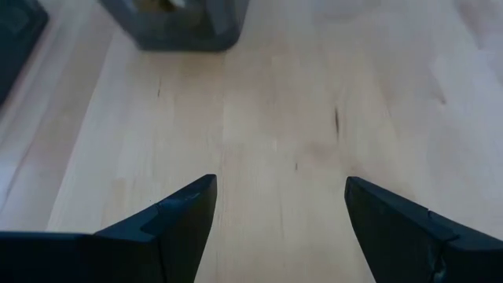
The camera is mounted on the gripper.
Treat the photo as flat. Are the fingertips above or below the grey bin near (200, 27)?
The fingertips appear below the grey bin near (200, 27) in the photo.
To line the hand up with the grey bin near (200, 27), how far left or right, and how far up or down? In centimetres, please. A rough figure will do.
Jog 6 centimeters left and 8 centimeters up.
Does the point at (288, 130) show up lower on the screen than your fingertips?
No.
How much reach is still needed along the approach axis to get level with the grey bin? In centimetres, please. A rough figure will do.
17 centimeters ahead.
